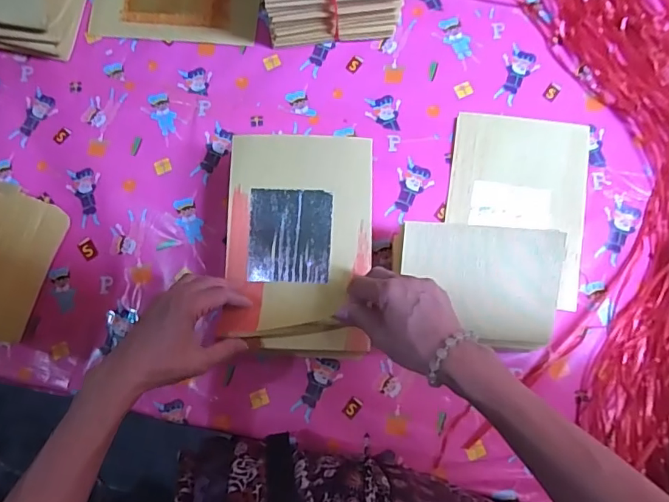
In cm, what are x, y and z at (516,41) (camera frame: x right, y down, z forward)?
(23.3, -27.0, 64.9)

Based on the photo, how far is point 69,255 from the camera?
1.919ft

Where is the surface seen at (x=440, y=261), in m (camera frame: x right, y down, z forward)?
(0.106, 0.010, 0.505)

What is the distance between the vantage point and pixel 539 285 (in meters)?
0.51

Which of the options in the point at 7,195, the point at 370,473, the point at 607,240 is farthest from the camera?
the point at 607,240

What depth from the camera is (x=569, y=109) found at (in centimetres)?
63.6

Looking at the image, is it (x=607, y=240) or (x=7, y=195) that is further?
(x=607, y=240)

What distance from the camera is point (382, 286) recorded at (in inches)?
16.95

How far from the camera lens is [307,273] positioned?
0.52 metres

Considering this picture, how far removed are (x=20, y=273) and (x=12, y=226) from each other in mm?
61

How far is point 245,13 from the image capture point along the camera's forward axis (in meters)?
0.65

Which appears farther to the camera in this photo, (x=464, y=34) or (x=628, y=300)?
(x=464, y=34)

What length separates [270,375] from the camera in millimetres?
572

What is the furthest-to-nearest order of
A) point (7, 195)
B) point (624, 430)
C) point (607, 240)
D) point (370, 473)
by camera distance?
point (607, 240) > point (624, 430) > point (7, 195) > point (370, 473)

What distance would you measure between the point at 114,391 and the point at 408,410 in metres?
0.33

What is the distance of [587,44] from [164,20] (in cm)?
54.7

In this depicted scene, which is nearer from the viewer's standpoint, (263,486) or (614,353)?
(263,486)

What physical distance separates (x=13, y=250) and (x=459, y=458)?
53.5cm

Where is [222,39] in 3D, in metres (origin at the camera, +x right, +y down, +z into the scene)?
(-0.150, -0.282, 0.643)

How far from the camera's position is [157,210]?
1.958ft

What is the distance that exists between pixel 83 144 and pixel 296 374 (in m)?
0.40

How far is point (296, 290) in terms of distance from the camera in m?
0.52

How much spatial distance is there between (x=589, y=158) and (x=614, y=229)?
0.302 ft
